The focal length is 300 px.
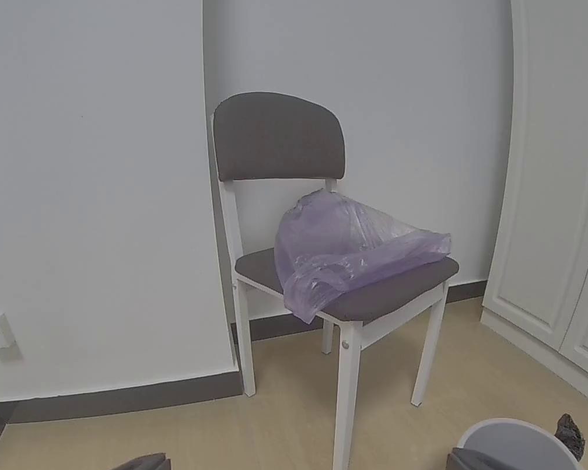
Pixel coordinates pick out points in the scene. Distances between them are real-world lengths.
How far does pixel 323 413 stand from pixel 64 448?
0.737 metres

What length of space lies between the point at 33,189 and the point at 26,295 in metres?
0.265

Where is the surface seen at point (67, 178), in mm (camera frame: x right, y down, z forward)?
(-503, -150, 602)

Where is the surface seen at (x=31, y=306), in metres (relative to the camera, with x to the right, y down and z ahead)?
(-0.671, 0.142, 0.613)

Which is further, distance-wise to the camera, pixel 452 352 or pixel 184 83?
pixel 452 352

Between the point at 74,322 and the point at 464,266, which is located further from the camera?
the point at 464,266

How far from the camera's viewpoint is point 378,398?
0.765 meters

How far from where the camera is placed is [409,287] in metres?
0.489

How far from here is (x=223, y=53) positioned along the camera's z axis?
876 millimetres

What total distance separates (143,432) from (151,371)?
0.173 m

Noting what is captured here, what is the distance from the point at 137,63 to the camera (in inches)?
23.52

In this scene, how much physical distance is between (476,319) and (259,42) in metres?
1.345

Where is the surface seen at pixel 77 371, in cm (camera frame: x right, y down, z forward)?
(-60.6, 34.2, 67.0)

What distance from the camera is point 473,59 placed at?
43.40 inches

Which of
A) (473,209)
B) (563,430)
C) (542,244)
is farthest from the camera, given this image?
(473,209)

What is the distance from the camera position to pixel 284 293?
1.525ft

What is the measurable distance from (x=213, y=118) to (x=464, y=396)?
0.996 m

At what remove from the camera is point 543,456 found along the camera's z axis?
1.103ft

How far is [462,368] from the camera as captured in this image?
867 millimetres

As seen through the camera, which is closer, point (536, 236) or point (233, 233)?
point (233, 233)

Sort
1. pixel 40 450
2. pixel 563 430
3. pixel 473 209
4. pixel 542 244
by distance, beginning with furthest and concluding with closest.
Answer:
pixel 473 209
pixel 542 244
pixel 40 450
pixel 563 430

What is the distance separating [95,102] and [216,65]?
1.334ft

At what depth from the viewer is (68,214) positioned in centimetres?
61.6
